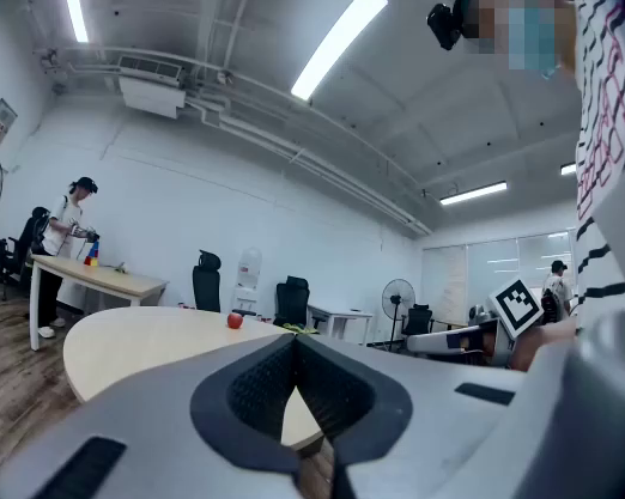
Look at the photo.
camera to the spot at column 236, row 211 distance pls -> 245.2 centimeters.
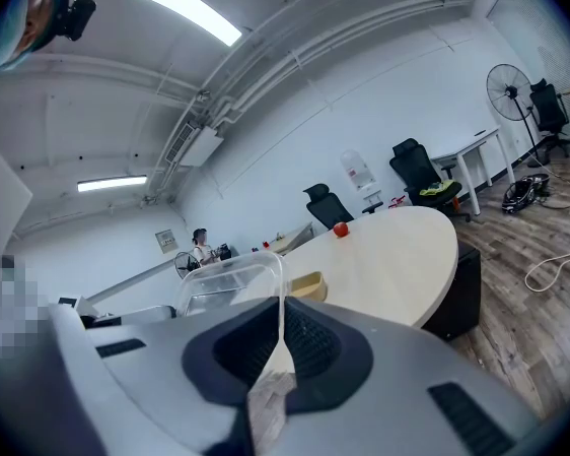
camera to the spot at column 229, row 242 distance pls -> 341.3 centimeters.
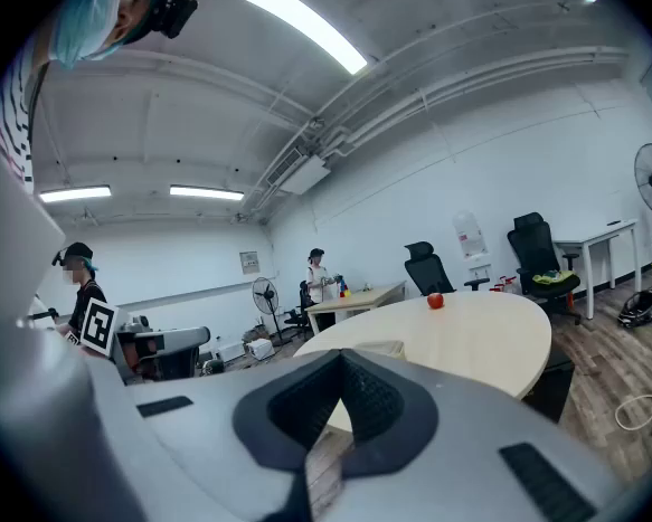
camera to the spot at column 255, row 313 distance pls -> 391.4 centimeters.
